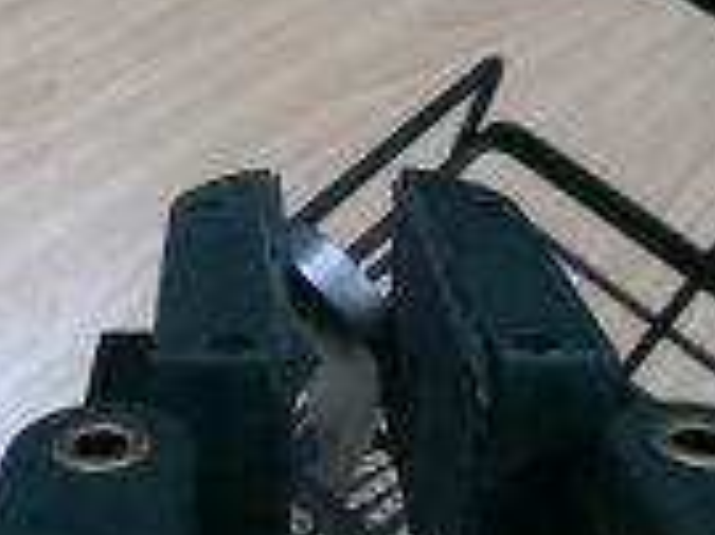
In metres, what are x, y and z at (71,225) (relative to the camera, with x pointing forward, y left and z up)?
(0.334, 0.084, 0.012)

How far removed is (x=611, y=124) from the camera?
425 mm

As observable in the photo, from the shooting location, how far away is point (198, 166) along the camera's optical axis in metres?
0.36

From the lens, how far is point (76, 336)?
310mm

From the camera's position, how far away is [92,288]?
1.056 feet

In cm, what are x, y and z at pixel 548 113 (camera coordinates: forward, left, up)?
(42.0, -6.7, 5.4)

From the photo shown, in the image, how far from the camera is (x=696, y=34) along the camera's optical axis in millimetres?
472

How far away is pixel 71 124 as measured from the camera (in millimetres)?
360

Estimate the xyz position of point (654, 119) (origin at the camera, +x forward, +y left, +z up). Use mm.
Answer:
(432, -107, 54)

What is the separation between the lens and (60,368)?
0.990ft

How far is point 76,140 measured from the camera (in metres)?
0.36

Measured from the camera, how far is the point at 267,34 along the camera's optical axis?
412mm
